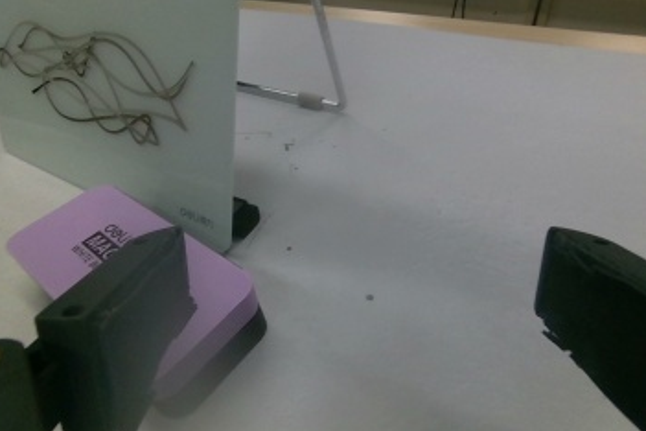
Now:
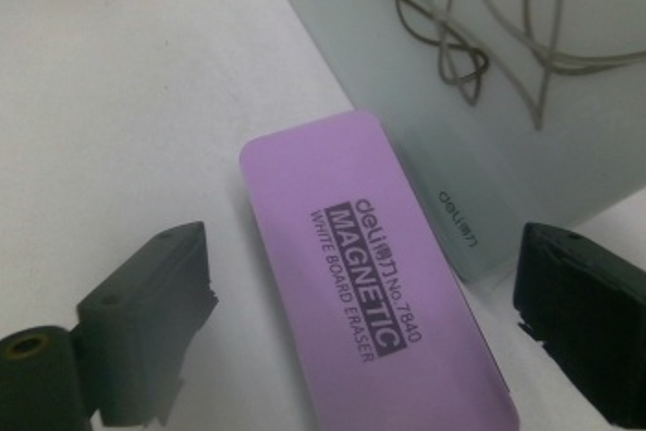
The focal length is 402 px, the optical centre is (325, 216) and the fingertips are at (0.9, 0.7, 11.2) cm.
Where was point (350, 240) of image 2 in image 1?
[105, 249]
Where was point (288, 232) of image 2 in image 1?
[55, 267]
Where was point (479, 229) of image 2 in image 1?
[207, 211]
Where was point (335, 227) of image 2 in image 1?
[92, 247]
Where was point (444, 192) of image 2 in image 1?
[182, 208]
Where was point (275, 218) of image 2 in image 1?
[42, 264]
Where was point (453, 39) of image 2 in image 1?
[131, 119]
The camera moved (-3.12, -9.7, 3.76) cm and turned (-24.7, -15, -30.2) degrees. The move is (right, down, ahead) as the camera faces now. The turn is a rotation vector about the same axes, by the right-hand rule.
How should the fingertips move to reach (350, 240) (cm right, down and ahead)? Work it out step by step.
In image 1: (105, 249)
Lens distortion: small
With the camera's turn undone = (105, 249) rotated by (24.7, 15, 30.2) degrees = (266, -11)
Shift in y = -11 − 240 = -251 px
Pixels from centre = -11 − 216 = -227 px
Depth = (focal length × move down − pixels from centre × move ahead) ÷ shift = (402 × (-9.7) − (-227) × 3.76) ÷ (-251) = (-3899.4 − (-853.52)) ÷ (-251) = -3045.88 ÷ (-251) = 12.1 cm
Right of the camera = (x − centre x) × depth ÷ focal length = (350 − 325) × 12.1 ÷ 402 = 0.8 cm
Down from the camera = (y − centre y) × depth ÷ focal length = (240 − 216) × 12.1 ÷ 402 = 0.7 cm
Offset = (right, down, depth) − fingertips = (0.8, 0.7, 12.1) − (0.9, 0.7, 11.2) = (-0.1, 0.0, 0.9) cm
Between the fingers? maybe
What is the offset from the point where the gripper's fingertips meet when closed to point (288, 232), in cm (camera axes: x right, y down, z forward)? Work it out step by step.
In image 1: (55, 267)
Lens distortion: small
With the camera's turn undone = (55, 267) rotated by (24.7, 15, 30.2) degrees = (220, -15)
Shift in y = -15 − 232 = -247 px
Pixels from centre = -15 − 216 = -231 px
Depth = (focal length × move down − pixels from centre × move ahead) ÷ shift = (402 × (-9.7) − (-231) × 3.76) ÷ (-247) = (-3899.4 − (-868.56)) ÷ (-247) = -3030.84 ÷ (-247) = 12.3 cm
Right of the camera = (x − centre x) × depth ÷ focal length = (288 − 325) × 12.3 ÷ 402 = -1.1 cm
Down from the camera = (y − centre y) × depth ÷ focal length = (232 − 216) × 12.3 ÷ 402 = 0.5 cm
Offset = (right, down, depth) − fingertips = (-1.1, 0.5, 12.3) − (0.9, 0.7, 11.2) = (-2.0, -0.2, 1.1) cm
Between the fingers? maybe
